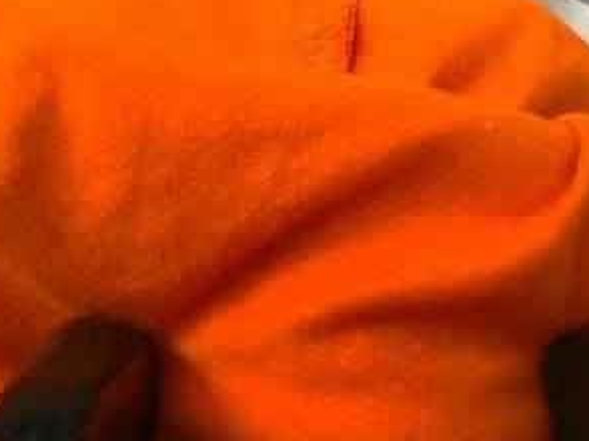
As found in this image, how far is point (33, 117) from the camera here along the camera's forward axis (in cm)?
8.6

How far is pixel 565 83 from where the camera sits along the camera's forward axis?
106 millimetres

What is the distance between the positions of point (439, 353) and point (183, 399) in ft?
0.10

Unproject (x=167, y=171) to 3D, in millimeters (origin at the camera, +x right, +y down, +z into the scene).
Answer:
(-14, -5, 88)

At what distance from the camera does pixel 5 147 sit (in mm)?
85

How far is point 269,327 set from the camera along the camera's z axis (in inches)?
3.56

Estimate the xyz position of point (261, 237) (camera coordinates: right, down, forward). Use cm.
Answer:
(-0.4, 0.2, 9.0)

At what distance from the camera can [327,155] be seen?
8.8 centimetres

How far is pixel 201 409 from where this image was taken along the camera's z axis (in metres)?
0.09

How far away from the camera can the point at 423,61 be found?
103mm

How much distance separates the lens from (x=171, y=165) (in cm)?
8.8

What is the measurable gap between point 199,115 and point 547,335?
0.159 ft

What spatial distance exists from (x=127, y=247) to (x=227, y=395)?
0.02m

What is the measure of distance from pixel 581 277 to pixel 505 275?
0.51 inches

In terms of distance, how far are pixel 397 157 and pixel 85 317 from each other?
0.04m

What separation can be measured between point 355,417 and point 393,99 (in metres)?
0.04

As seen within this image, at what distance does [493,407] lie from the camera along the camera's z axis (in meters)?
0.09

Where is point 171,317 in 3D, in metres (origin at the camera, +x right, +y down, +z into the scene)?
(-0.014, 0.011, 0.093)
